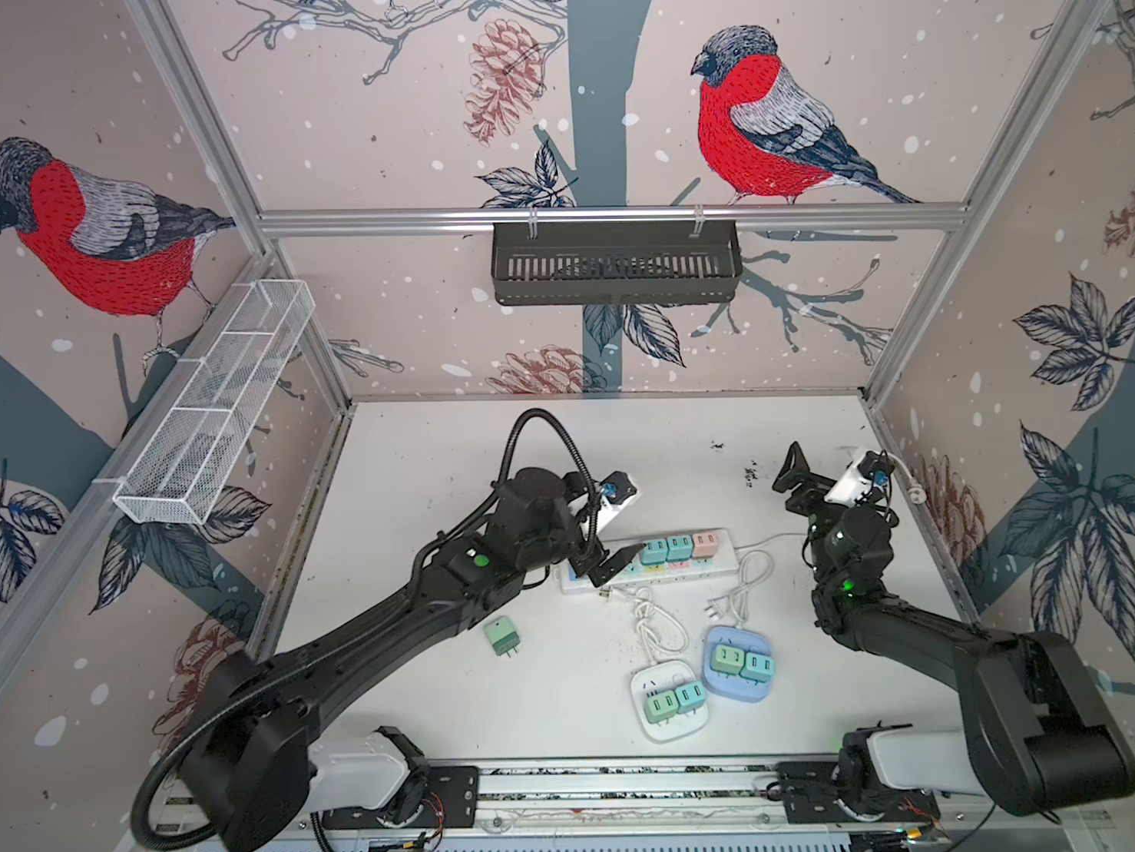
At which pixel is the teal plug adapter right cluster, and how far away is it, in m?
(690, 697), 0.763 m
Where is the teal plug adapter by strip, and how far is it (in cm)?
(759, 668), 78.7 cm
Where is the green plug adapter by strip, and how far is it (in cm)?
(726, 658), 79.7 cm
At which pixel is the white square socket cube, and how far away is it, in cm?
(670, 700), 75.9 cm
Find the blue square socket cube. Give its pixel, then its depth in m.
(717, 686), 0.820 m
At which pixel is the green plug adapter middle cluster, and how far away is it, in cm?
(660, 707), 75.5 cm
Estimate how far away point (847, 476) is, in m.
0.740
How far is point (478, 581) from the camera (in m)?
0.562
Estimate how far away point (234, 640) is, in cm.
90.9
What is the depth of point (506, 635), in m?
0.870
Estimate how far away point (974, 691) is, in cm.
45.7
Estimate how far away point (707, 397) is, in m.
1.264
